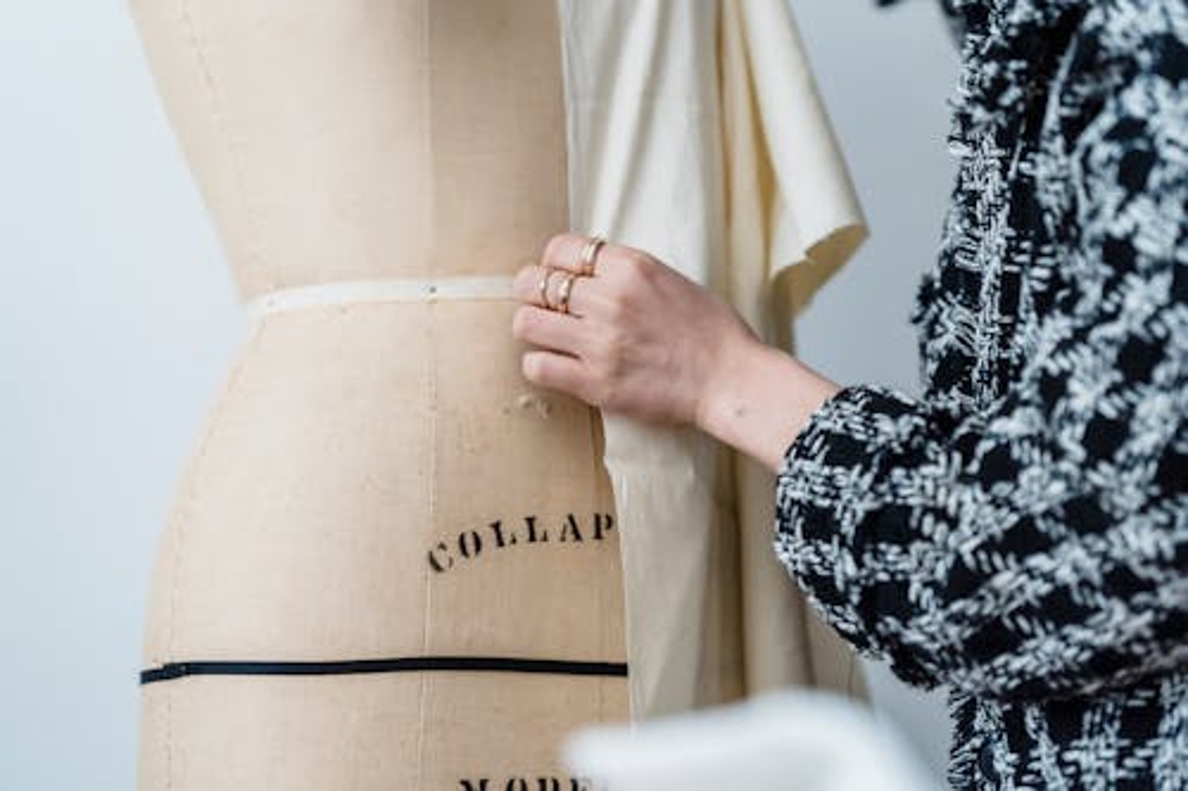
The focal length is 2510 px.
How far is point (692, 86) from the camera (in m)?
1.595
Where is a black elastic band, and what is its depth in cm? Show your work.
Pixel: (388, 666)
Opposite edges: (141, 671), (626, 666)
Apparent size = √((626 - 141)² + (671 - 666)²) = 485 px
Actual size ≈ 29.0 cm
Distance = focal length · actual size / apparent size = 2510 · 29.0 / 485 = 150.1 cm
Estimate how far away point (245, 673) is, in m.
1.471
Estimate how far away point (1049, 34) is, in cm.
125.5
